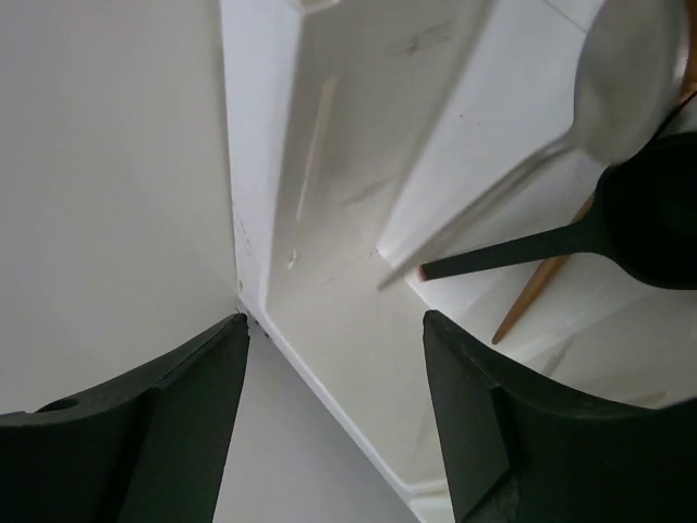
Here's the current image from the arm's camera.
The point at (448, 92): more than 0.3 m from the lens or not?
Answer:
No
How far apart, point to point, are the point at (393, 68) and the point at (428, 405) in meters? A rough figure will do. Leave out the unit.
Answer:
0.19
Where along the depth axis is the point at (428, 405), counting from the camera in meters? A rough figure will do. Leave out the unit.
Answer:
0.26
Can you see whether the point at (263, 372) or the point at (263, 36) is farther from the camera?
Answer:
point at (263, 372)
What is the depth value of the point at (393, 68) in meters? A rough figure will do. Leave out the unit.
Answer:
0.15
Next: the point at (500, 163) or the point at (466, 210), which is closer to the camera?
Answer:
point at (500, 163)
